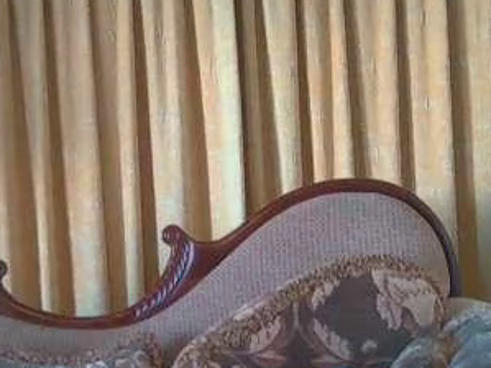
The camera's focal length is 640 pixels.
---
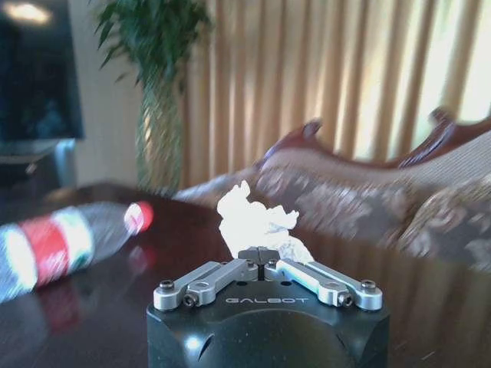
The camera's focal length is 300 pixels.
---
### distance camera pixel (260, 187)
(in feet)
4.9

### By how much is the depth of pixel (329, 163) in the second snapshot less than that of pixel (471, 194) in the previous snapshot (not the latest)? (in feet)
3.3

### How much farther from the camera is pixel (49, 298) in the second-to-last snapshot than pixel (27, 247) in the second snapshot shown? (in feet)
7.1

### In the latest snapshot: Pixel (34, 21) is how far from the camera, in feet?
6.0

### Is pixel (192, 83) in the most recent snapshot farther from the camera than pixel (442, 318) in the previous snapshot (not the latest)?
Yep.

